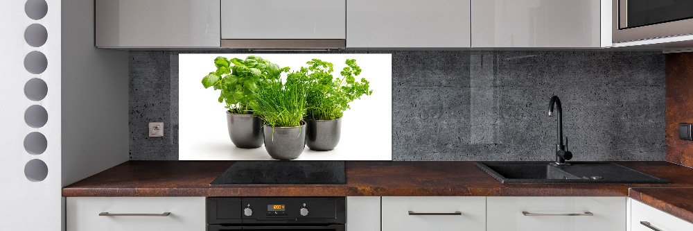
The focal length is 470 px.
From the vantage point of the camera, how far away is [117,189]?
1.70 m

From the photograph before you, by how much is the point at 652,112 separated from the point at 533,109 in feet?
1.89

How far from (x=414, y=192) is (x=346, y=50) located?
0.89 m

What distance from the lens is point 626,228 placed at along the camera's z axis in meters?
1.71

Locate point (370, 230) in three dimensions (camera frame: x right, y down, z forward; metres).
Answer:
(0.09, 0.42, 1.73)

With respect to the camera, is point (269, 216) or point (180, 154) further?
point (180, 154)

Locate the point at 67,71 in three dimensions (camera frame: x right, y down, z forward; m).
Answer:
(-1.04, -0.16, 1.75)

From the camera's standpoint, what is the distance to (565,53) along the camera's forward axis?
2.31 m

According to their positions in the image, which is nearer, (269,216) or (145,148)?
(269,216)

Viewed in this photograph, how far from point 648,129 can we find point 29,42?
2.73 metres

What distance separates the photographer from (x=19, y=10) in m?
1.73

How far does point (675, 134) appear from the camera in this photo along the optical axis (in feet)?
7.36

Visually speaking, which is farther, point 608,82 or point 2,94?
point 608,82

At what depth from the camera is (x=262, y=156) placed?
233cm

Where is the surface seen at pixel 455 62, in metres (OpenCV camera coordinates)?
(0.54, -0.26, 2.33)

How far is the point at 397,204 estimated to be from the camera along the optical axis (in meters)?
1.72

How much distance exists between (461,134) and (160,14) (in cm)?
149

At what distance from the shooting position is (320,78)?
2.29 meters

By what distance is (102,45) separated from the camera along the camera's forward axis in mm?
1966

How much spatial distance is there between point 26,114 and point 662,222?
2.23 m

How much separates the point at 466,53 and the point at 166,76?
1.49m
